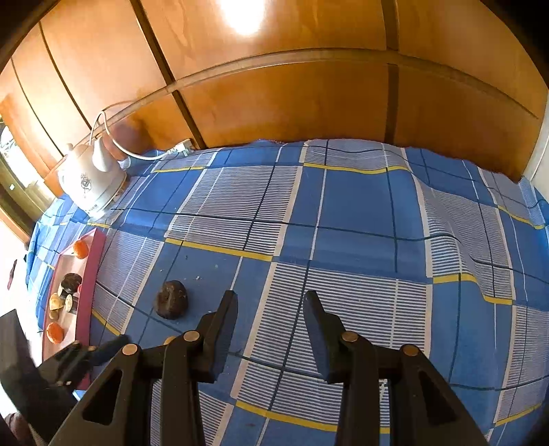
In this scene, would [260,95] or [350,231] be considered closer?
[350,231]

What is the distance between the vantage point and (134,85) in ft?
0.945

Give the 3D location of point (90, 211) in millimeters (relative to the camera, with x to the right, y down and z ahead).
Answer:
(-423, -66, 362)

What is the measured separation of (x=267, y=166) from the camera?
0.312 meters

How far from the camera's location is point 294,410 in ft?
0.452

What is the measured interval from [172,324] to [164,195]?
0.233 meters

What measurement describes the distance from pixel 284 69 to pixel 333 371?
0.359 m

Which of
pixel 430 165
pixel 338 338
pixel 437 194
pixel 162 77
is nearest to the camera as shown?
pixel 338 338

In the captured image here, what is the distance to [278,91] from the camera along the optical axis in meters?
0.283

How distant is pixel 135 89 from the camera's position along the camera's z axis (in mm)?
297

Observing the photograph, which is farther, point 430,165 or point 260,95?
point 260,95

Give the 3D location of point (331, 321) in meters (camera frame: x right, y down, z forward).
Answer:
(0.028, 0.037, 0.087)

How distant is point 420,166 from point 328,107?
0.576 ft

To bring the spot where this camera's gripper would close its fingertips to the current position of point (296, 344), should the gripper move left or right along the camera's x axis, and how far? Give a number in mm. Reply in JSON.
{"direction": "right", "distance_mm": 23}

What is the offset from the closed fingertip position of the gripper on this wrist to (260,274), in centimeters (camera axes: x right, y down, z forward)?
(-1.1, 0.1, 9.2)

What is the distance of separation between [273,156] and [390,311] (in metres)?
0.274

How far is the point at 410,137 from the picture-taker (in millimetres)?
275

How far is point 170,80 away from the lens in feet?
0.944

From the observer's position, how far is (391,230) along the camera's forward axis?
211 mm

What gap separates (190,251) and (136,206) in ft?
0.618

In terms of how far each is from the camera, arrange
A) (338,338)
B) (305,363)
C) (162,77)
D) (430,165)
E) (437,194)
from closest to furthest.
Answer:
1. (338,338)
2. (305,363)
3. (437,194)
4. (430,165)
5. (162,77)

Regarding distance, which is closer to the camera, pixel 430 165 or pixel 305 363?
pixel 305 363

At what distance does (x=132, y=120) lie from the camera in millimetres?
373

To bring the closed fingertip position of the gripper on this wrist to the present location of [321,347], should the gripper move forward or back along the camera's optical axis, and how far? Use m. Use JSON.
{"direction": "back", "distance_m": 0.052}

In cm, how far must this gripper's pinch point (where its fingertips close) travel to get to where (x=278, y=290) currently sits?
8.0

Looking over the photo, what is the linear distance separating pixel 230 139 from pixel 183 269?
11.14 inches

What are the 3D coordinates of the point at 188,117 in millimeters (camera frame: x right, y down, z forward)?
(-170, -256, 363)
